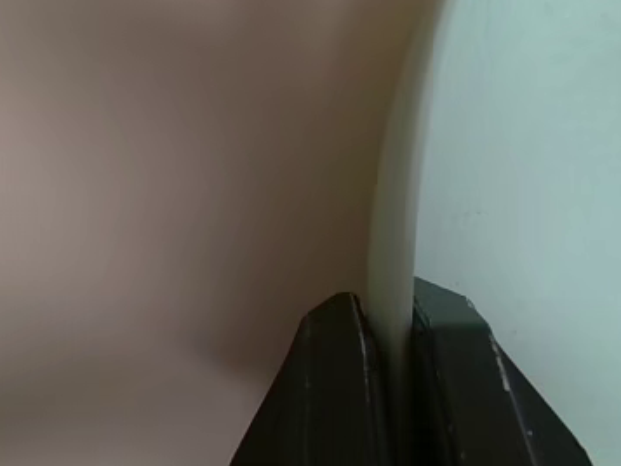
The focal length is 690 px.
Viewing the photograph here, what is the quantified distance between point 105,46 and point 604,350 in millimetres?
99

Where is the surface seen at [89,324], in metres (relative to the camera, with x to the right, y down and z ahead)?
(-0.031, 0.013, 0.097)

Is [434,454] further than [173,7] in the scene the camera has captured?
No

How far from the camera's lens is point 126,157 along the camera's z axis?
10.2 centimetres

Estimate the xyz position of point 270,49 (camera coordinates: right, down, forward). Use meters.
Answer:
(-0.006, -0.030, 0.113)

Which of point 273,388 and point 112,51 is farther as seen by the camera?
point 112,51

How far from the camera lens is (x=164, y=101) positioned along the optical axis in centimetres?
10.5

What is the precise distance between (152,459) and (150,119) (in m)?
0.05

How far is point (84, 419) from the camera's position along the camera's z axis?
0.310 feet

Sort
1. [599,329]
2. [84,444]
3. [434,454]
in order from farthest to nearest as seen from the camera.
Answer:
[599,329] → [84,444] → [434,454]

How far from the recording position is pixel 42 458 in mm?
92

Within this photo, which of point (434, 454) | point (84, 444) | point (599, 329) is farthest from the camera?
point (599, 329)

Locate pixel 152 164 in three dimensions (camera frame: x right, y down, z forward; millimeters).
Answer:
(-24, -10, 104)

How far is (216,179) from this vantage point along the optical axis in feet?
0.35

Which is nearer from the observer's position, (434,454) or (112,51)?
(434,454)

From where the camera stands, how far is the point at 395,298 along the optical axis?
83 millimetres

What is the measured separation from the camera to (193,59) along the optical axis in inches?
4.24

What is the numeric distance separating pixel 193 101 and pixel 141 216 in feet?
0.07

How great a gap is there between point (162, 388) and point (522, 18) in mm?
86

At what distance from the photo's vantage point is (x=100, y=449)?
0.10 meters

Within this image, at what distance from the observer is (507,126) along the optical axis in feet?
0.39

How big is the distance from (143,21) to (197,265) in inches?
1.48

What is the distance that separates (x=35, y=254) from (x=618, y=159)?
104 mm
